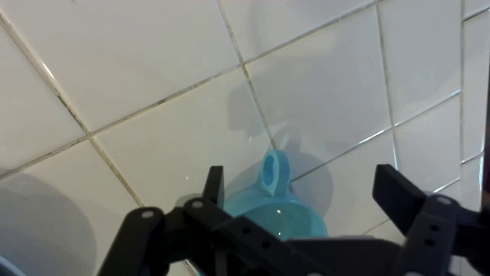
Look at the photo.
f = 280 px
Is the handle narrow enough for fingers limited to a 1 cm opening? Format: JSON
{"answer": false}
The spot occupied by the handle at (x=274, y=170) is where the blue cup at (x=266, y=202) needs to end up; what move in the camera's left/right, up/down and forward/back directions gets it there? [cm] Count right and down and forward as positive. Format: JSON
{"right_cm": 0.7, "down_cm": -2.6, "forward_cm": 0.4}
